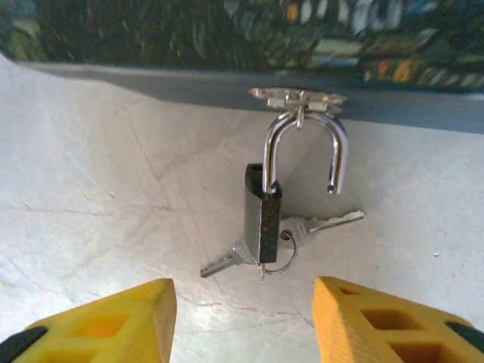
Sideways, where's the blue painted tin at pixel 227,30 compared to the fingertips?
0.004 meters to the left
After a 0.01 meters push forward along its pointing axis, is the end effector still shy of the padlock at pixel 262,219?
1) Yes
2) No
1
What's the sideways correction so the jaws line up with the padlock at pixel 262,219?
0.007 meters to the right
